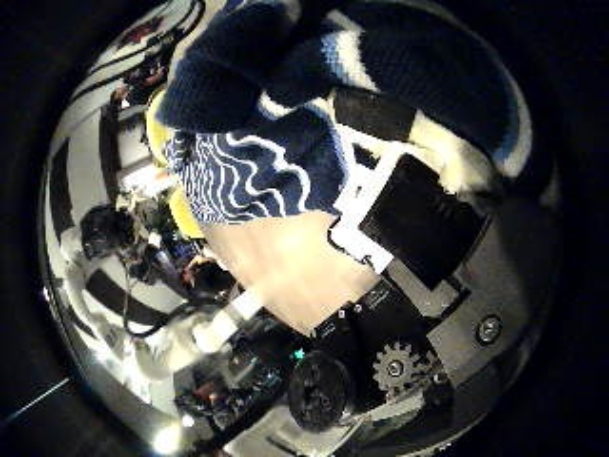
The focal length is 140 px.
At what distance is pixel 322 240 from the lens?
0.118m

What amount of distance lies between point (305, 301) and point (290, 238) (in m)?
0.114

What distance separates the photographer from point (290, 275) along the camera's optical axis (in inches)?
7.24

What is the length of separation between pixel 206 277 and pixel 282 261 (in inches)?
69.47

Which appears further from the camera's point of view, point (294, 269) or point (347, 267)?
point (294, 269)

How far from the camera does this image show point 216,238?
36.8 centimetres

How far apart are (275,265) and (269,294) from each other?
0.439 feet

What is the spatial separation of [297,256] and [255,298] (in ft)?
1.147

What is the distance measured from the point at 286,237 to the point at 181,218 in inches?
43.17

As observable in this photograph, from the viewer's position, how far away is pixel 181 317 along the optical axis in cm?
38.7

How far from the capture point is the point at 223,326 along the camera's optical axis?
0.403 m

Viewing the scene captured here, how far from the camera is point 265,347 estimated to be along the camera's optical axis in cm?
42.4

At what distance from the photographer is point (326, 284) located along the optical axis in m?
0.144

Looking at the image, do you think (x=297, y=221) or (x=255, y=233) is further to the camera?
(x=255, y=233)

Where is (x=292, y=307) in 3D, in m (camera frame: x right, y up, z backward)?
(-0.015, -0.154, -0.245)

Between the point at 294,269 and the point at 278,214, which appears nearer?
the point at 278,214

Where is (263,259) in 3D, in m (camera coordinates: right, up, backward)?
(-0.056, -0.054, -0.215)

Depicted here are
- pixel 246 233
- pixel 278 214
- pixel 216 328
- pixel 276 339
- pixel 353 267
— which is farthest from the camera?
pixel 276 339

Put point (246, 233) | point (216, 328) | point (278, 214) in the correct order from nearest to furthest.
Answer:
point (278, 214) → point (246, 233) → point (216, 328)

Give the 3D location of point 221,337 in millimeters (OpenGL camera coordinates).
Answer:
(-275, -399, -379)

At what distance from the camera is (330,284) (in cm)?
14.0

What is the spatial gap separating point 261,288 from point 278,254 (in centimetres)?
18.1

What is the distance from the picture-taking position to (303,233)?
12.9 cm
